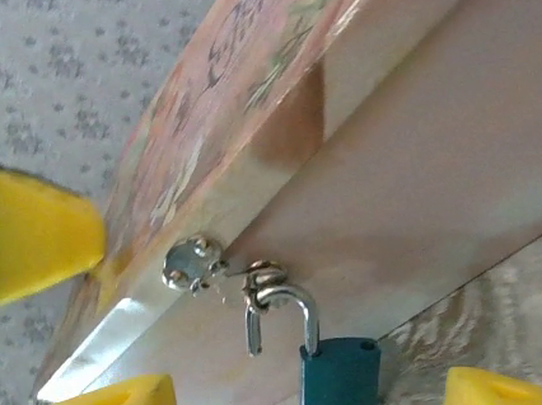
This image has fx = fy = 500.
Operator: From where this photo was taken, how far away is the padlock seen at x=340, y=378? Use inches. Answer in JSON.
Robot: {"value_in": 5.5}
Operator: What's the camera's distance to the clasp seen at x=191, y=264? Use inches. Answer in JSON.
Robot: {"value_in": 5.0}
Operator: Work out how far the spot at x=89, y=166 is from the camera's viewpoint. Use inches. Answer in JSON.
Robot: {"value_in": 27.6}
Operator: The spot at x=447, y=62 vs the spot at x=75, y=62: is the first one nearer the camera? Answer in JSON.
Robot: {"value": true}
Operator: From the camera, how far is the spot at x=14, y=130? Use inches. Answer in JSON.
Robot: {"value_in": 26.1}
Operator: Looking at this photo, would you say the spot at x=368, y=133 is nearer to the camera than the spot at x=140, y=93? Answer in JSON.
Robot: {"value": true}
